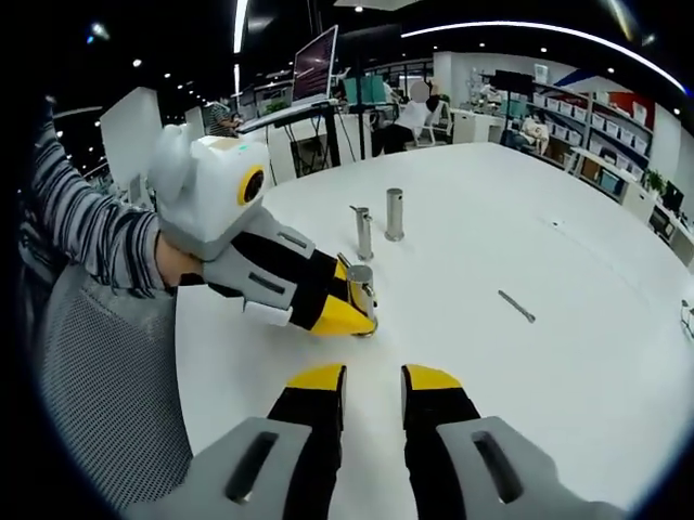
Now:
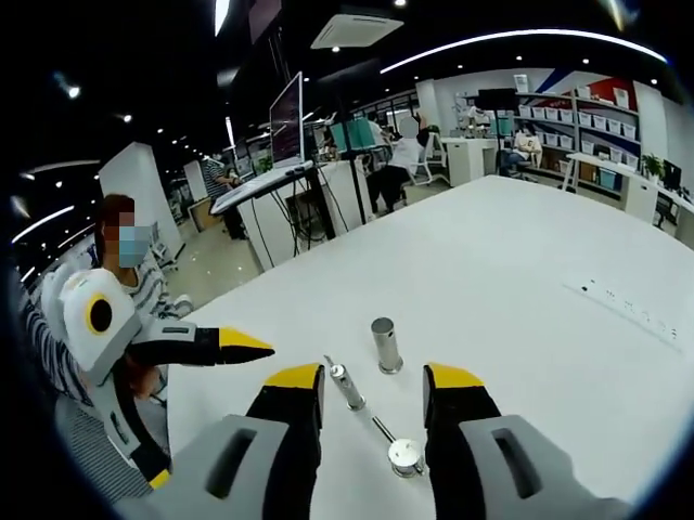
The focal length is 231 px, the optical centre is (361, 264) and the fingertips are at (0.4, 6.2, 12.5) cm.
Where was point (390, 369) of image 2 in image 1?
[394, 237]
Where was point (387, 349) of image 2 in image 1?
[395, 217]
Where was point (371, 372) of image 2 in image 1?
[377, 238]
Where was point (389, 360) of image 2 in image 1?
[395, 228]
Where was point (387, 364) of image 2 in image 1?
[392, 232]
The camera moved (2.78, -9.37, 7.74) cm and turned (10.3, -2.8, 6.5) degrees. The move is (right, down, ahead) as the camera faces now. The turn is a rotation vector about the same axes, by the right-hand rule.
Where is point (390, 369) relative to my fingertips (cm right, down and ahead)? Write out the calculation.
Match in image 1: (394, 237)
Lens distortion: too large to triangulate
Depth ≈ 21.2 cm
Right of the camera ≈ 3.0 cm
Down from the camera ≈ 10.5 cm
Offset = (right, down, depth) − fingertips = (3.0, 10.5, 21.2) − (0.4, 6.2, 12.5) = (2.6, 4.3, 8.7) cm
Between the fingers? no
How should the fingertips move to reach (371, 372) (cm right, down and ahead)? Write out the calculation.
Match in image 1: (377, 238)
Lens distortion: too large to triangulate
Depth ≈ 22.1 cm
Right of the camera ≈ 1.1 cm
Down from the camera ≈ 11.2 cm
Offset = (right, down, depth) − fingertips = (1.1, 11.2, 22.1) − (0.4, 6.2, 12.5) = (0.7, 5.0, 9.6) cm
Between the fingers? no
